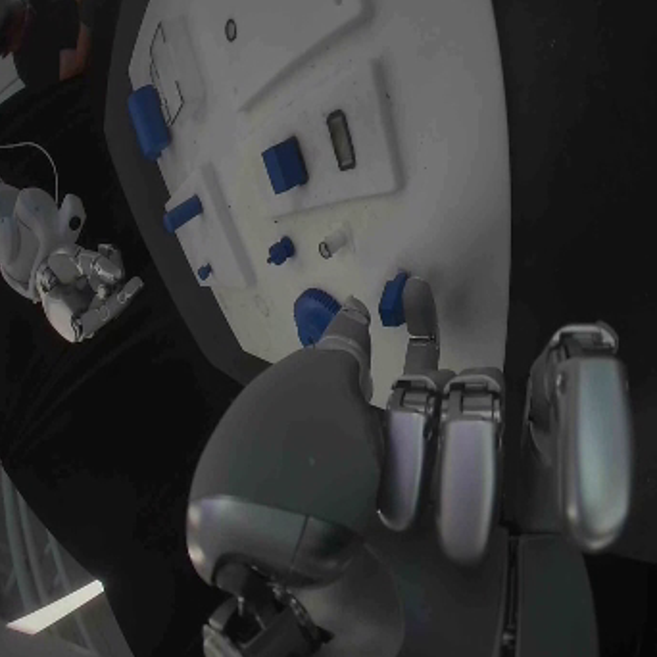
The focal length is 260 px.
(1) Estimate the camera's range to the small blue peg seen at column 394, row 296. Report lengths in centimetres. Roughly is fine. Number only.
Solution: 13
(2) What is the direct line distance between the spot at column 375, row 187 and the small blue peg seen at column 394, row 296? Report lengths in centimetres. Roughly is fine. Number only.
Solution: 5
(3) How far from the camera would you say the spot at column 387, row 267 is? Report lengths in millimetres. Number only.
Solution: 151
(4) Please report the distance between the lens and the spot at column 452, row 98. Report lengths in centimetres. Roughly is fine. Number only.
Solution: 8
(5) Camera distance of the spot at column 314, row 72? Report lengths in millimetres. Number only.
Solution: 114
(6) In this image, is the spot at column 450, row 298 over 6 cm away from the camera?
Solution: yes
